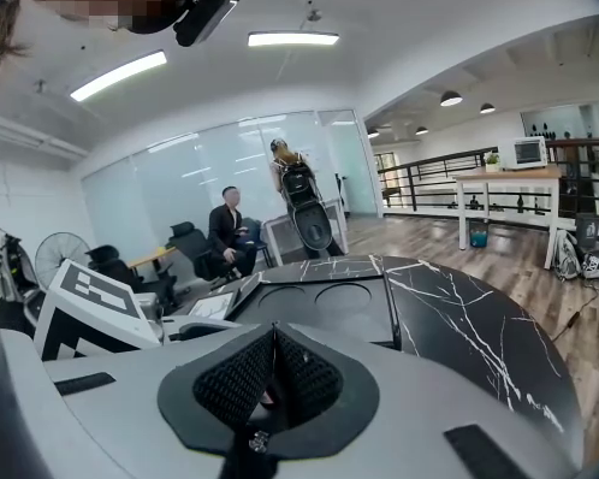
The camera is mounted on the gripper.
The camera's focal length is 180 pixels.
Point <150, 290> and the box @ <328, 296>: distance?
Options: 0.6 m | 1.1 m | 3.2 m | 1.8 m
1.8 m
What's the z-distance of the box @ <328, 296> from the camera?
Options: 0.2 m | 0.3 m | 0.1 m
0.3 m
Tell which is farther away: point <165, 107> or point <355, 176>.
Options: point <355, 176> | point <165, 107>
point <355, 176>
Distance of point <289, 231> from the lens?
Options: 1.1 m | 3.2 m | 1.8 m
3.2 m
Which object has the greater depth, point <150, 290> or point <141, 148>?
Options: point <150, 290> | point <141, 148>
point <141, 148>
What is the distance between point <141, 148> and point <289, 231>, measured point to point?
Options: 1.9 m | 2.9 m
2.9 m
